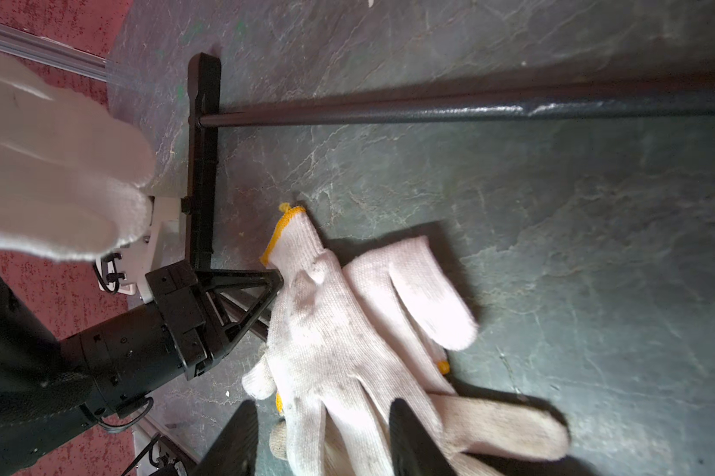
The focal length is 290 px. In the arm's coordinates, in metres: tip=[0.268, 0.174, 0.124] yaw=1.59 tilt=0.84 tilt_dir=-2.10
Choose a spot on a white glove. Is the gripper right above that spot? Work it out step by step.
White glove: at (336, 372)
Going straight down, the gripper lands at: (438, 341)
Offset right in the image ≈ -0.049 m
Offset up in the image ≈ -0.023 m
Image right, in the arm's axes = (cos(yaw), sin(yaw)) = (cos(1.59), sin(1.59)) = (-0.019, 1.000)
Image up, in the arm's axes = (-sin(yaw), cos(yaw)) = (-1.000, -0.019)
Move = offset right · image right + offset up · image up = -0.049 · (-0.019, 1.000) + (-0.023) · (-1.000, -0.019) = (0.024, -0.049) m
Target = tip + move = (0.268, 0.174) + (0.024, -0.049) = (0.292, 0.125) m
Length of the move = √(0.024² + (-0.049)²) = 0.055 m
Lined up (within 0.02 m)? 0.055 ≥ 0.02, so no
